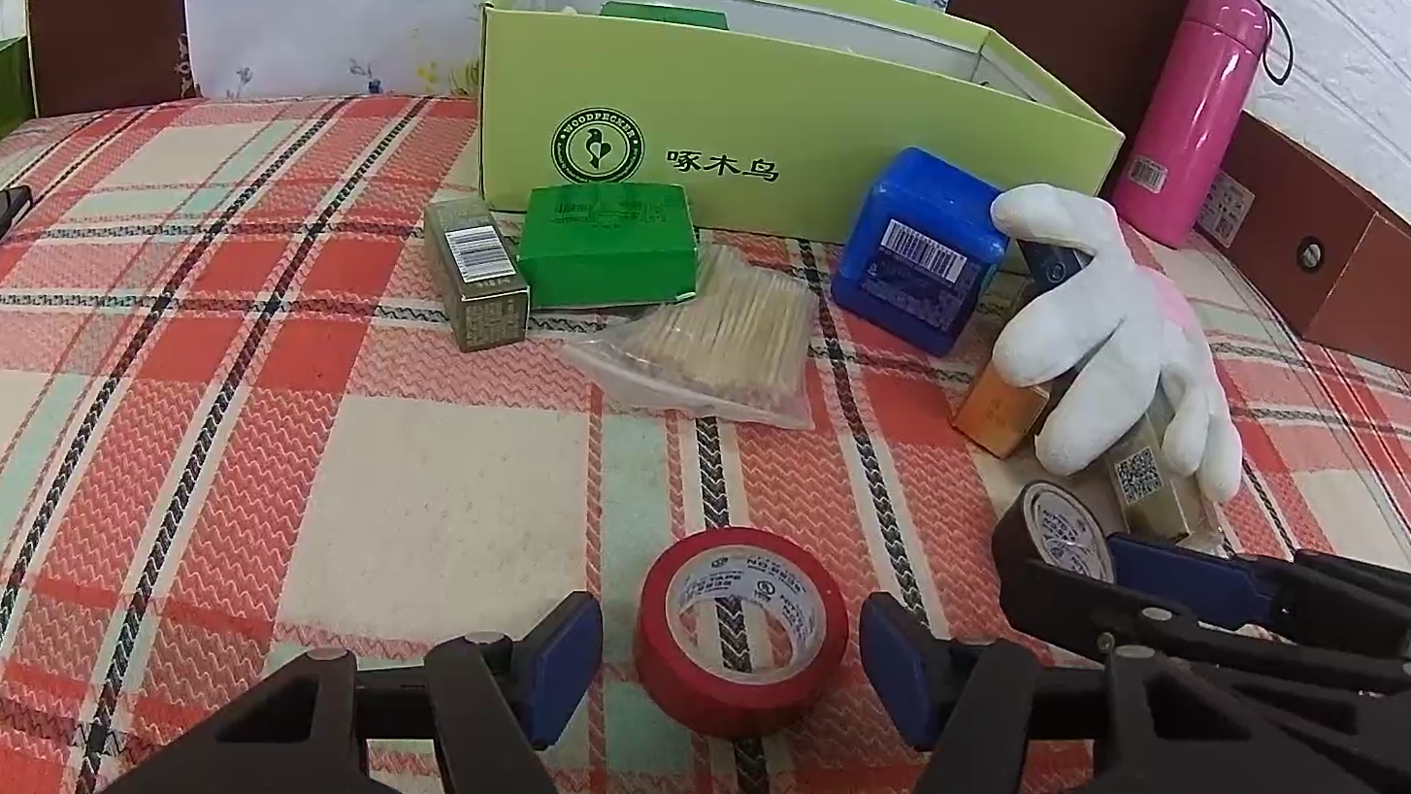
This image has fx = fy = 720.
Find the true width of the green packet at (607, 247). (Unit: m) A rough figure will do. -> 0.06 m
Okay, the black tape roll at (1058, 538) versus the blue box at (913, 259): which one's closer to the camera? -> the black tape roll
Judging from the image, how far is the red tape roll at (740, 630) from the toothpick bag at (714, 338) (m)? A rough figure will do. -> 0.10 m
Which one's further back, the white glove at (1121, 348) or the pink bottle at (1195, 115)? -> the pink bottle
I'd like to know the distance between the pink bottle at (1195, 115) and the gold carton at (477, 270). (Unit: m) A rough figure will do. -> 0.45 m
